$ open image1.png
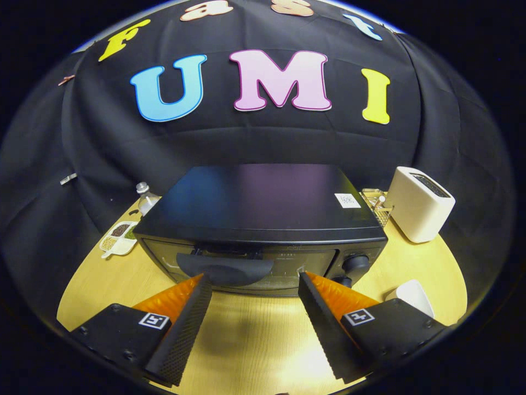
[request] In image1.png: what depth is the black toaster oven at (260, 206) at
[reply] About 21.9 cm.
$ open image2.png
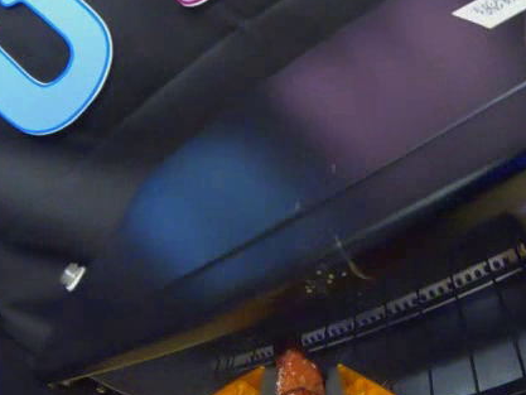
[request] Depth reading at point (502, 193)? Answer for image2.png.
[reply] About 7.7 cm from the camera.
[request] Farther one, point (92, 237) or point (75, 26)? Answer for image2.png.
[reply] Point (92, 237) is the more distant one.
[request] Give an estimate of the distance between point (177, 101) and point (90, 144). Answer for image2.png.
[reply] ~19.2 cm
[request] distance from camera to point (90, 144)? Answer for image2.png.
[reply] Around 69.1 cm.
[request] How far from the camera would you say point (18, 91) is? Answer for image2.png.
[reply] Approximately 63.7 cm.
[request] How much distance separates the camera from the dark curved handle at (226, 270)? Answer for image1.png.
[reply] It's about 15.4 cm away.
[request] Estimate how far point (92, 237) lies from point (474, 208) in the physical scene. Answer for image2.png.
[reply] They're about 82.5 cm apart.
